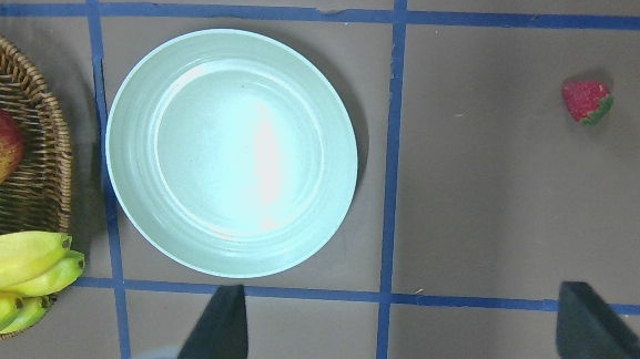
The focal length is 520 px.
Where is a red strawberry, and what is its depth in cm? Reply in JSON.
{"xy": [588, 98], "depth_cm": 37.2}
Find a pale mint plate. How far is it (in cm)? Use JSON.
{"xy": [233, 153], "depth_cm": 41.7}
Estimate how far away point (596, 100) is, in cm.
37.0
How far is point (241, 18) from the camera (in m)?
0.396
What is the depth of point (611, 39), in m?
0.387
